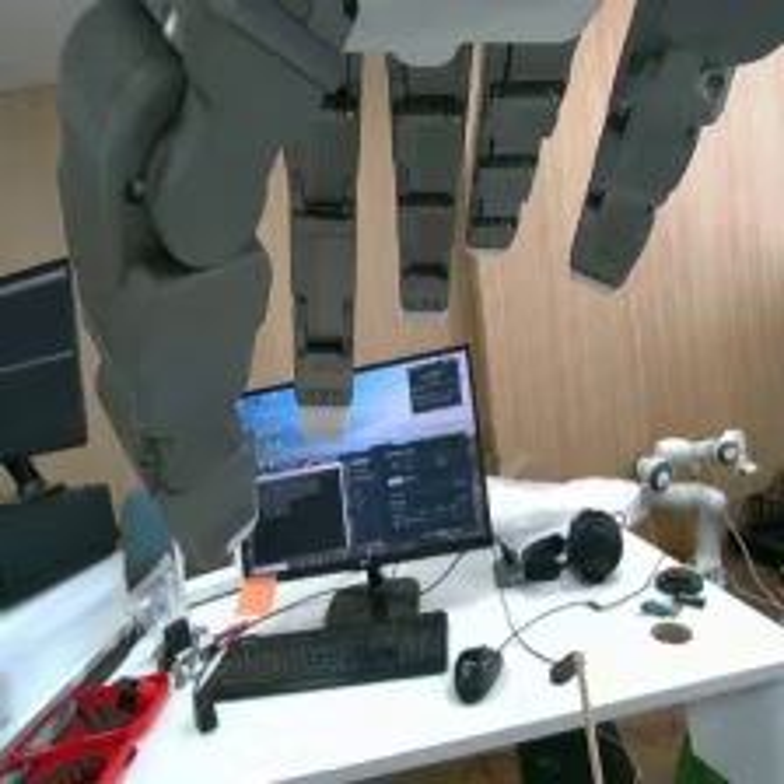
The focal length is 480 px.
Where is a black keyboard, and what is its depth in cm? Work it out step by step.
Location: (330, 656)
Edge pixels: (216, 672), (445, 642)
Span in the image = sqrt((445 - 216)^2 + (672 - 642)^2) = 231 px
Real span ≈ 42.8 cm
Distance = focal length * real span / span in the image = 480 * 42.8 / 231 = 88.9 cm
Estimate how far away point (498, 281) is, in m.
2.535
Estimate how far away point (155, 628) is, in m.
1.047
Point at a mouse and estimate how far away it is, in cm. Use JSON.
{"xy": [477, 670], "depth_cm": 72.5}
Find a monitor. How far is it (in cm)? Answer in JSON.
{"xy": [43, 397], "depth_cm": 108.1}
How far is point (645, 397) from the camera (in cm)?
269.9
